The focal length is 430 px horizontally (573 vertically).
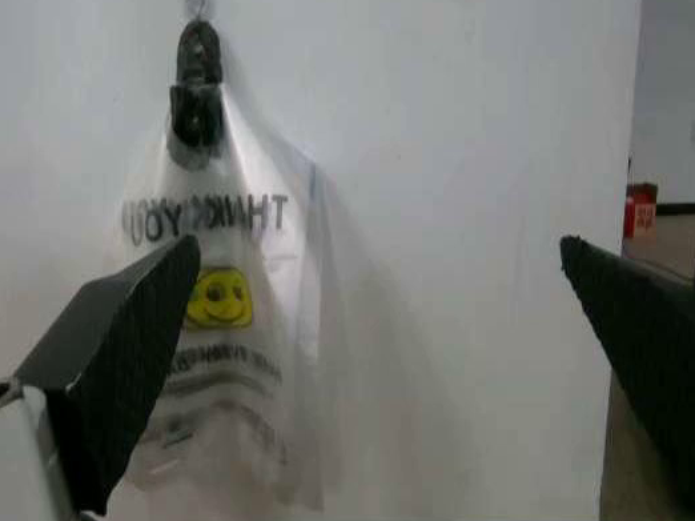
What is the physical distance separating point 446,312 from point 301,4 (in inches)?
13.12

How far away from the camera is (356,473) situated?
1.974ft

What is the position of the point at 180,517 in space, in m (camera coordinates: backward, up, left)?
(-0.628, -0.280, 0.244)

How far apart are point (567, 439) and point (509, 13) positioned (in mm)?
404

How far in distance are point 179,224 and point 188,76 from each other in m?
0.132

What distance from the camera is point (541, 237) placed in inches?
20.80

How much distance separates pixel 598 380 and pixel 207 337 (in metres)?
0.496

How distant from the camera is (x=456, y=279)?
0.545 meters

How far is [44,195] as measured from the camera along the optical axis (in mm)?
571

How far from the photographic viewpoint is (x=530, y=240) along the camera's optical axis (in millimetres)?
529

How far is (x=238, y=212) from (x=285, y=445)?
0.209 meters

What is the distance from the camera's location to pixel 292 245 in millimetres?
479

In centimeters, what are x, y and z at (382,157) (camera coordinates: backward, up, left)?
(-52.6, 9.4, -4.2)

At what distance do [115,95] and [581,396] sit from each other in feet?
2.169

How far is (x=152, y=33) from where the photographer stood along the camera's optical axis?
521 mm

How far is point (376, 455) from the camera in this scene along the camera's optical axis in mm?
595

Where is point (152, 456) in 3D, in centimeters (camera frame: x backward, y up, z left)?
(-54.7, -18.7, 24.9)

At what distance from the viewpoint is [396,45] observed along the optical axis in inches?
19.77
